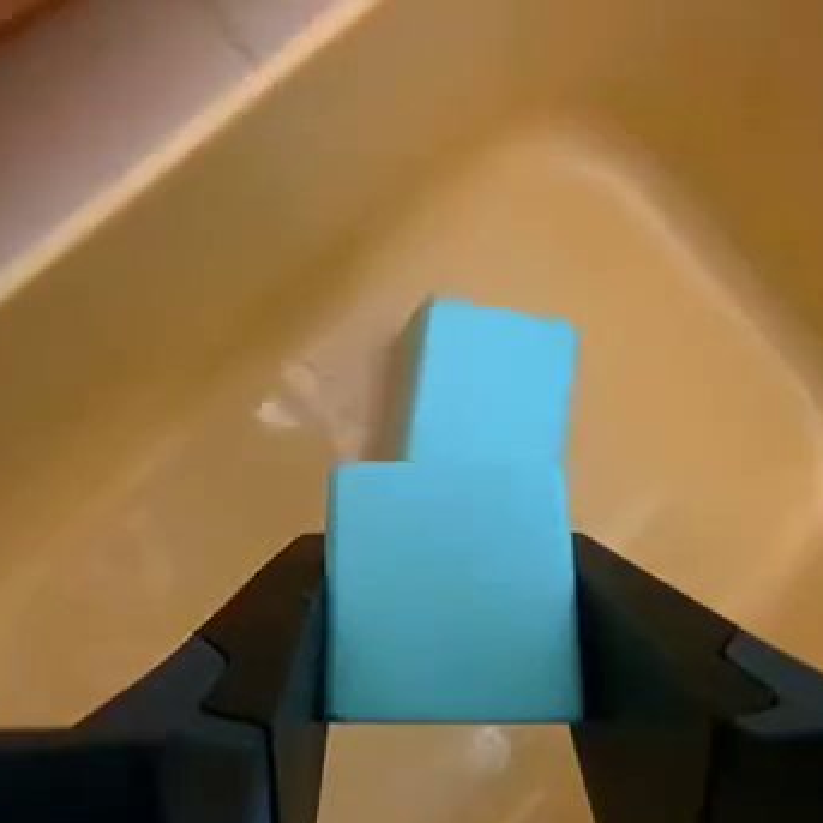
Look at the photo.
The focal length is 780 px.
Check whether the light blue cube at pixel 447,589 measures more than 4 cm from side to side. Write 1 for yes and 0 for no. 0
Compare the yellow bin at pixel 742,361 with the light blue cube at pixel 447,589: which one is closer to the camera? The light blue cube, I think.
